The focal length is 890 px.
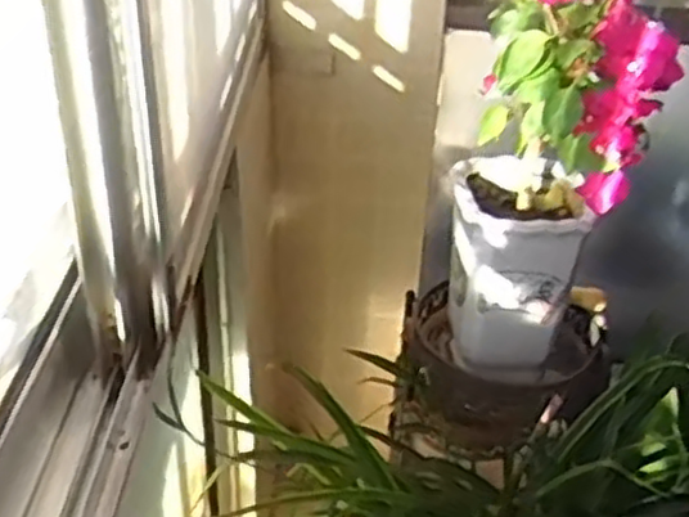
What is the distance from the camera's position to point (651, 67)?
2.651 feet

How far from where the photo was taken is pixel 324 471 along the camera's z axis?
1.053 m

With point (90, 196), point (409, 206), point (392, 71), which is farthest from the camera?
point (409, 206)

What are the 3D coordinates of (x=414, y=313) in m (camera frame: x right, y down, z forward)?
(0.095, 0.074, 1.199)

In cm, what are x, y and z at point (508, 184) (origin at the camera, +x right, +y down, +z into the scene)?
(21.0, -9.5, 112.7)

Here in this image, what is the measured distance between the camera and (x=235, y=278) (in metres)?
1.108

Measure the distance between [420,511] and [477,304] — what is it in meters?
0.265

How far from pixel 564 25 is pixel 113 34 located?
509 millimetres

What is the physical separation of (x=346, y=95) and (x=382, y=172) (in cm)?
16.1

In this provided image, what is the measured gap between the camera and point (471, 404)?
3.698ft

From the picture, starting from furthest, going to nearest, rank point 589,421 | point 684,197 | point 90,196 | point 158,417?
point 684,197
point 589,421
point 158,417
point 90,196

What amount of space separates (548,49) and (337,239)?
691 millimetres

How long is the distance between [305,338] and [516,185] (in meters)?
0.581

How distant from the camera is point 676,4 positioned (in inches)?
60.33

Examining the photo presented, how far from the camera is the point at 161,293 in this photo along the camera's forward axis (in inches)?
25.49

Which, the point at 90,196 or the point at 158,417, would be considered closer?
the point at 90,196

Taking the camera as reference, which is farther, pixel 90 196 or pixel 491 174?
pixel 491 174

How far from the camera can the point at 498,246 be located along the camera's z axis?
995 mm

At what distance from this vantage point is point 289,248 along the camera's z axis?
4.874 ft

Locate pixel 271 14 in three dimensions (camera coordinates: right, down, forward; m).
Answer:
(-0.102, -0.343, 1.252)

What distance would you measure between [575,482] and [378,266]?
67.4 centimetres

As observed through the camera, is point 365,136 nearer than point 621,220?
Yes

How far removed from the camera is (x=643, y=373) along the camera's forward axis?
105.9 centimetres
